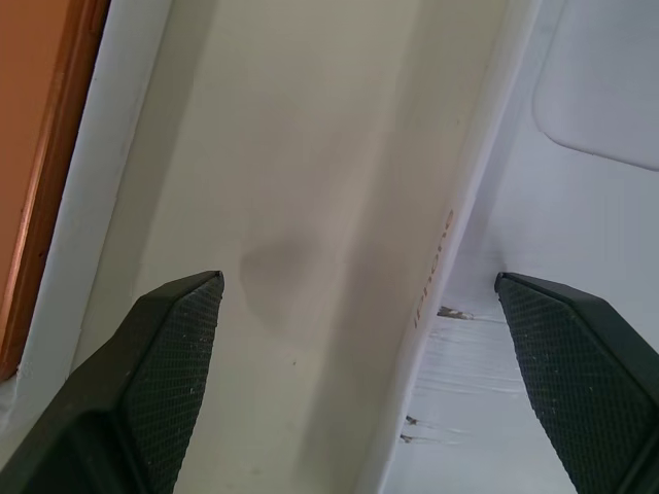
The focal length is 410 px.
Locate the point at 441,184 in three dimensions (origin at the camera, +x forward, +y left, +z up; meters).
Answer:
(0.107, -0.031, 0.016)

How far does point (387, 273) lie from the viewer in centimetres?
11.2

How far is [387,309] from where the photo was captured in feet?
0.370

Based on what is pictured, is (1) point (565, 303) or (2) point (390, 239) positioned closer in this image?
(1) point (565, 303)

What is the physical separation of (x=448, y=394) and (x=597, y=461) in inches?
1.87

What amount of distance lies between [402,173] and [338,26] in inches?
1.66

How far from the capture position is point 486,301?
107 millimetres

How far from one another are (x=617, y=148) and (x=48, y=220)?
136mm

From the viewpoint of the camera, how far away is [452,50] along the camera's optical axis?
4.11 inches

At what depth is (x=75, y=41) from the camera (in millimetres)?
83

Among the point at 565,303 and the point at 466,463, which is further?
the point at 466,463

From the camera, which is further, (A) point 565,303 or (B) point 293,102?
(B) point 293,102

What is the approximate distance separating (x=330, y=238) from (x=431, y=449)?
0.219ft

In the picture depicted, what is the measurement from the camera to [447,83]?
105 millimetres

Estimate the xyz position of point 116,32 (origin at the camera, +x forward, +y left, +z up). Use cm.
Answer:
(8.9, 4.6, 4.7)

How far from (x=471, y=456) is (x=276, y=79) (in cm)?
11.6

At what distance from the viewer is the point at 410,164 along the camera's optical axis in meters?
0.109

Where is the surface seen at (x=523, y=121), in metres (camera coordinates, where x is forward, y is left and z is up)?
(0.101, -0.050, 0.031)

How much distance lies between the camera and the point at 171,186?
0.111 m

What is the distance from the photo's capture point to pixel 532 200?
103 mm

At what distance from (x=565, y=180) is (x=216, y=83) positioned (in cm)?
9.3
